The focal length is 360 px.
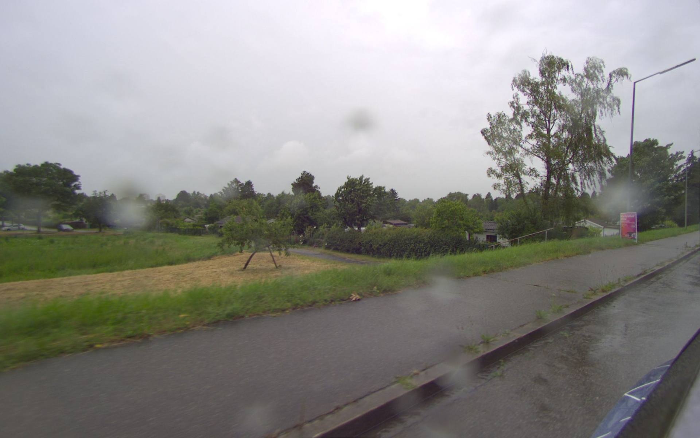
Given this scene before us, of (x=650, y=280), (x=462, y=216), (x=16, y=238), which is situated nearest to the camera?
(x=650, y=280)

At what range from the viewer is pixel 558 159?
26929 millimetres

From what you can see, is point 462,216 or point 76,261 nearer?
point 462,216

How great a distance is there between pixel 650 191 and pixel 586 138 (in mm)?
31084

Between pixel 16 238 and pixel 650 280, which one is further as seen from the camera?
pixel 16 238

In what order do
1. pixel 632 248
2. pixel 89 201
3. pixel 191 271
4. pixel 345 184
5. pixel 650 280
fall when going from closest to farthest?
pixel 650 280 → pixel 632 248 → pixel 191 271 → pixel 345 184 → pixel 89 201

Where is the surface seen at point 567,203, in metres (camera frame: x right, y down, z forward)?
(17.97, -0.87, 29.33)

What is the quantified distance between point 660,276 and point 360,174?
24.5m

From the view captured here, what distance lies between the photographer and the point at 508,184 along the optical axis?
107ft

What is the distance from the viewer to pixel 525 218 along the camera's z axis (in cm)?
2707

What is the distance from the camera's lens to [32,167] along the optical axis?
63592 millimetres

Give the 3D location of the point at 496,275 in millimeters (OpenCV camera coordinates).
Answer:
(3339, 1290, 8011)

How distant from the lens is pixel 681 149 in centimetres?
4875

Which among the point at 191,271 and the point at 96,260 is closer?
the point at 191,271

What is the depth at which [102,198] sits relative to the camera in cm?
6694

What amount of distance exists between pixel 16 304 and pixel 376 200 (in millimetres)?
23383

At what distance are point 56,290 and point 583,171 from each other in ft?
119

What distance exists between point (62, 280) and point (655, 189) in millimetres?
62346

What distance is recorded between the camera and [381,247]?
27.0 m

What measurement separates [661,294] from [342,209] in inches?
1087

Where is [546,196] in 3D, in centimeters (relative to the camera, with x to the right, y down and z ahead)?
(1667, -149, 2996)

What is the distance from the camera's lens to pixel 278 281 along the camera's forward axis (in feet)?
49.4

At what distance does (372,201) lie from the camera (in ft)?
102
